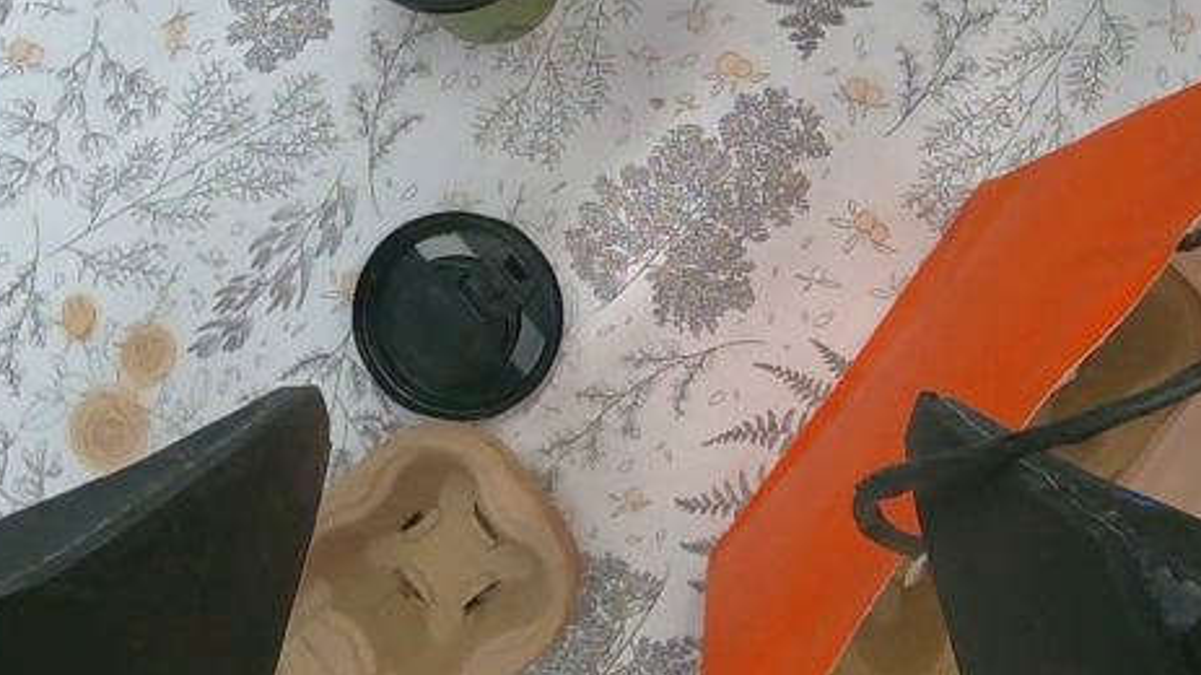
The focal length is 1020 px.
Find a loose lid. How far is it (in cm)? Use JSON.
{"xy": [460, 315], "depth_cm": 45.9}
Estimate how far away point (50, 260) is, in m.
0.487
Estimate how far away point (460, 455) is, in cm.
40.7
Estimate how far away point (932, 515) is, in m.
0.138
